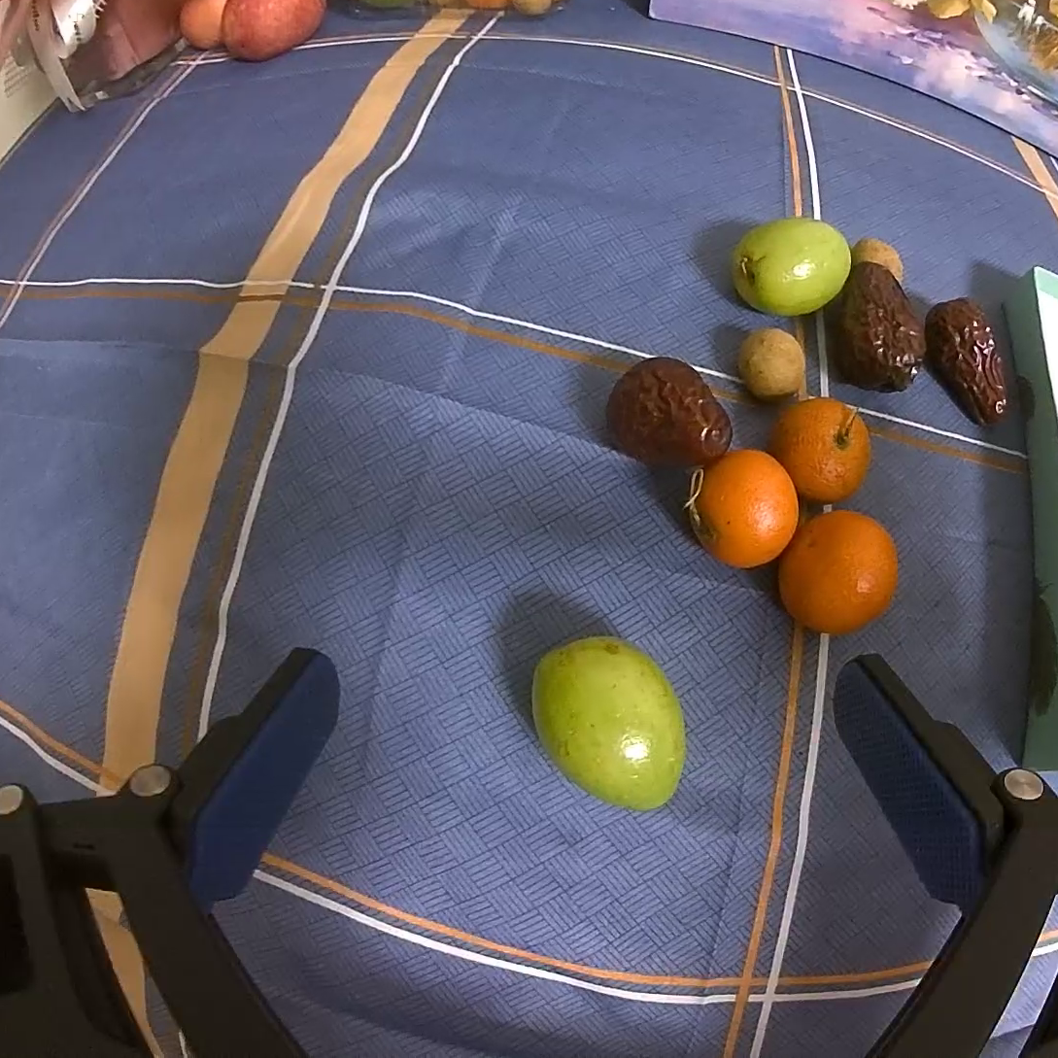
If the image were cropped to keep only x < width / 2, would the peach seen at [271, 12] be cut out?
no

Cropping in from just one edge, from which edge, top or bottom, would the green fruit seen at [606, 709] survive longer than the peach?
top

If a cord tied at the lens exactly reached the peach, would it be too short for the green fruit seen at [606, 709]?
no

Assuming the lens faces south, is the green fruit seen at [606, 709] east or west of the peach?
west

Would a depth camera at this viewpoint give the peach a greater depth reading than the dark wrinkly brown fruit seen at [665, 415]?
yes

